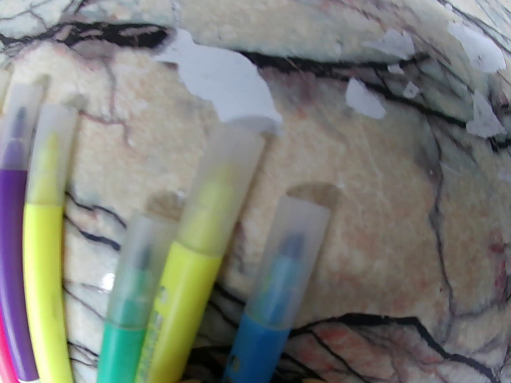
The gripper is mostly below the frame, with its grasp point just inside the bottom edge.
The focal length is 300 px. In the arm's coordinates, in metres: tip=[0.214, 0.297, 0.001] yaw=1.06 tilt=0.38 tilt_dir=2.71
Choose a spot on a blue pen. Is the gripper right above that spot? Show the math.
Blue pen: pixel (251, 369)
Spot straight below the gripper: (261, 370)
Error right in the picture ≈ -0.003 m
Error up in the picture ≈ 0.007 m
Picture right, in the arm's axes = (cos(yaw), sin(yaw)) = (cos(1.06), sin(1.06)) = (0.489, 0.872)
Picture up, in the arm's axes = (-sin(yaw), cos(yaw)) = (-0.872, 0.489)
Move = error right * picture right + error up * picture up = -0.003 * (0.489, 0.872) + 0.007 * (-0.872, 0.489) = (-0.008, 0.001) m
Target = tip + move = (0.214, 0.297) + (-0.008, 0.001) = (0.206, 0.298) m
Distance to move = sqrt((-0.008)^2 + 0.001^2) = 0.008 m
Lined up (within 0.02 m)? 0.008 < 0.02, so yes
